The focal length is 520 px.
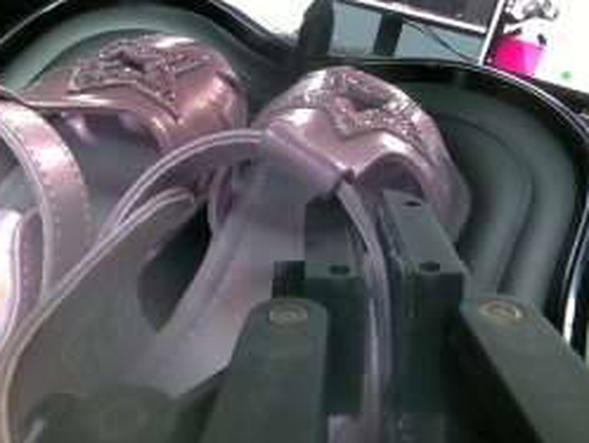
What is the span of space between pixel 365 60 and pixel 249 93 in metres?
0.06

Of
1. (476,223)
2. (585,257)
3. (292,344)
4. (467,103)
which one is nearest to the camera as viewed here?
(292,344)

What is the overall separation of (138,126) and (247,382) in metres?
0.12

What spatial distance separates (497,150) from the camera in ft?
0.73

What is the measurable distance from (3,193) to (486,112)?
200 mm

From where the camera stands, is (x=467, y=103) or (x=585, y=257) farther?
(x=467, y=103)

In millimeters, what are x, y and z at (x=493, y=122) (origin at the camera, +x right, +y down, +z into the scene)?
(92, -46, 231)

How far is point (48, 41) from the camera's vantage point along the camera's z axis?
0.26m

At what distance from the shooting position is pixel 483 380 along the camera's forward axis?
62 mm

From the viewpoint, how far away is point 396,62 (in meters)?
0.25

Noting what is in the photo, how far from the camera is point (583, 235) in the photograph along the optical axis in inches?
7.18

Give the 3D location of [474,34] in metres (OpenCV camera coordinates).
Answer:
(0.546, -0.567, 1.513)

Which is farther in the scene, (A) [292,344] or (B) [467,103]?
(B) [467,103]

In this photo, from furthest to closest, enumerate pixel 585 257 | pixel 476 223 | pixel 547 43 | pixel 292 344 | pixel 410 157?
pixel 547 43 → pixel 476 223 → pixel 585 257 → pixel 410 157 → pixel 292 344

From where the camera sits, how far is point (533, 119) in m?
0.23

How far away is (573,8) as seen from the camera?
4.540 ft

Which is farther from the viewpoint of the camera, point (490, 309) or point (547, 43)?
point (547, 43)

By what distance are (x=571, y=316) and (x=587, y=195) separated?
5.9 centimetres

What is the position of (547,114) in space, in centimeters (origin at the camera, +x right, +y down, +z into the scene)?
(11.7, -4.9, 23.0)

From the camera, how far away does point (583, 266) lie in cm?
17.4

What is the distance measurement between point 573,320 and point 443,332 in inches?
4.28

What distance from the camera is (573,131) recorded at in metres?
0.22

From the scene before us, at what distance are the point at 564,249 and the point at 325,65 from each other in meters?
0.13
